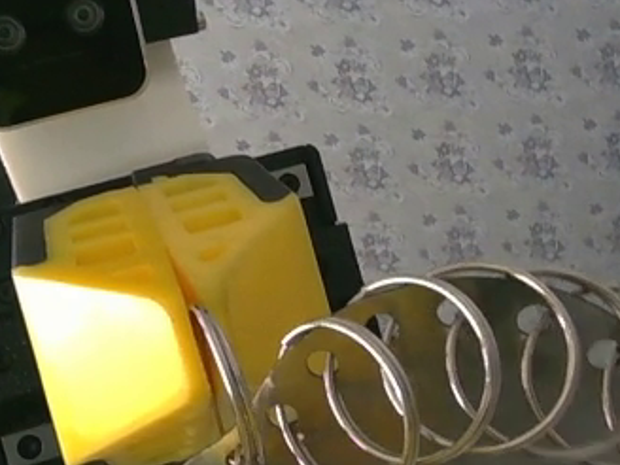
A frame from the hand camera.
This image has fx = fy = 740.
[request] How far into the scene is point (x=6, y=220), counting from the camera? Reply in plain English.
[reply] Roughly 165 mm from the viewpoint.
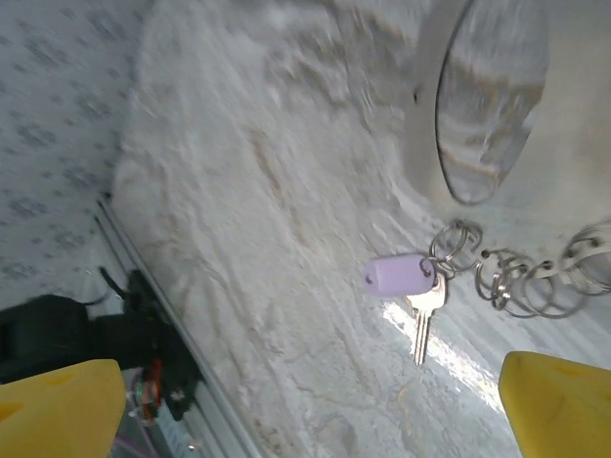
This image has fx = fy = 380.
[request] How far into the scene is point (x=329, y=375), counting from the camera? Reply in plain English.
[reply] Roughly 253 mm from the viewpoint.
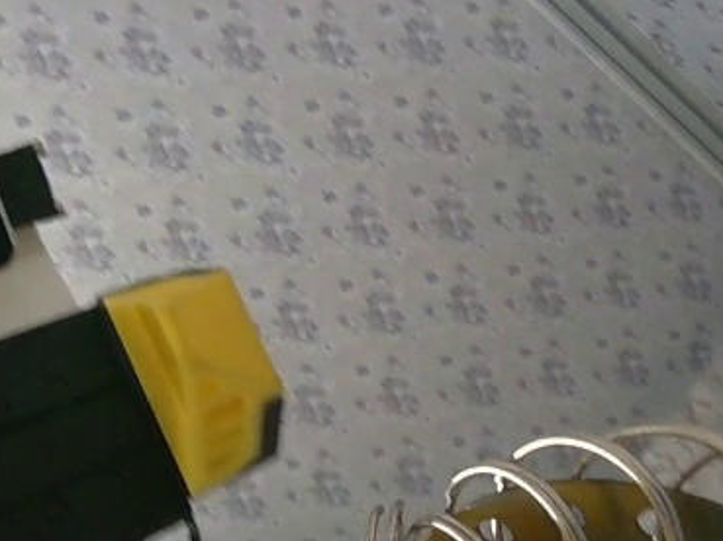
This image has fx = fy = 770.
[request] How far into the scene is point (x=516, y=289), counting from the camera? Reply in plain English.
[reply] Roughly 789 mm from the viewpoint.
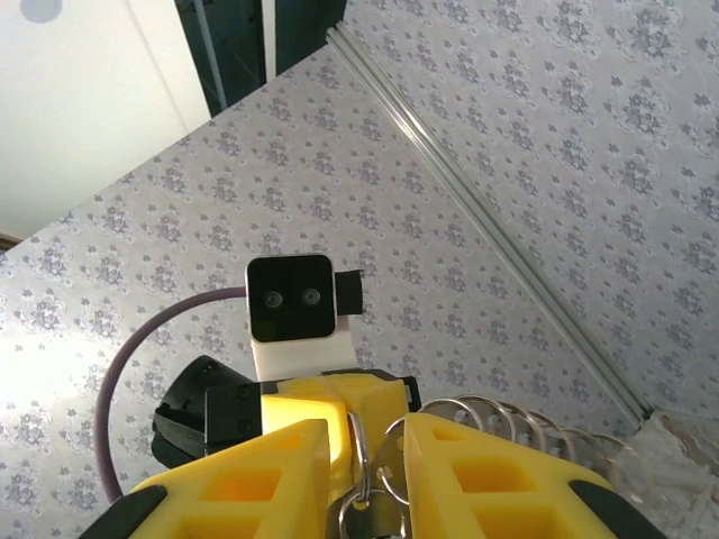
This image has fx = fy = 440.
[request] How far into the scene is point (x=401, y=89), counting from the camera? Reply in plain English.
[reply] Roughly 821 mm from the viewpoint.
